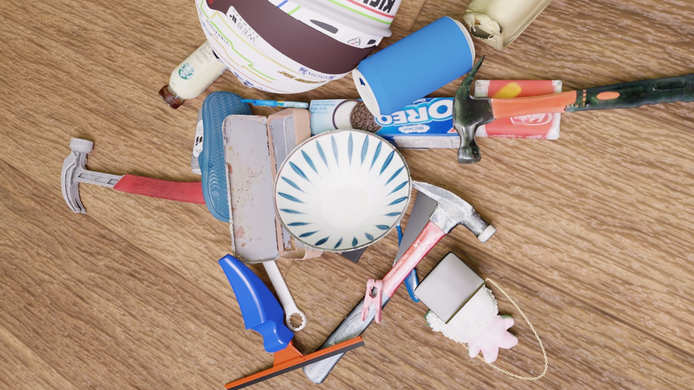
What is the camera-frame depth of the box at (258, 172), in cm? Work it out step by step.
Opposite edges: (259, 115), (273, 261)
Physical span across the view ≈ 20.8 cm
Apparent span = sqrt((273 - 259)^2 + (261 - 115)^2) = 147 px
Focal length ≈ 500 px
Depth = focal length * physical span / apparent span = 500 * 20.8 / 147 = 70.7 cm
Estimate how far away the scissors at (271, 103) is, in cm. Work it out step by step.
Opposite edges: (241, 101), (309, 105)
Physical span across the view ≈ 10.1 cm
Apparent span = sqrt((309 - 241)^2 + (105 - 101)^2) = 68 px
Depth = focal length * physical span / apparent span = 500 * 10.1 / 68 = 74.3 cm
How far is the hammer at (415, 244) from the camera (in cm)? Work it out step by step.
Opposite edges: (303, 370), (482, 218)
Physical span across the view ≈ 32.1 cm
Apparent span = sqrt((482 - 303)^2 + (370 - 218)^2) = 235 px
Depth = focal length * physical span / apparent span = 500 * 32.1 / 235 = 68.3 cm
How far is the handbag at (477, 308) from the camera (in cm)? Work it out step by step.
Opposite edges: (423, 278), (548, 365)
Physical span across the view ≈ 18.7 cm
Apparent span = sqrt((548 - 423)^2 + (365 - 278)^2) = 152 px
Depth = focal length * physical span / apparent span = 500 * 18.7 / 152 = 61.5 cm
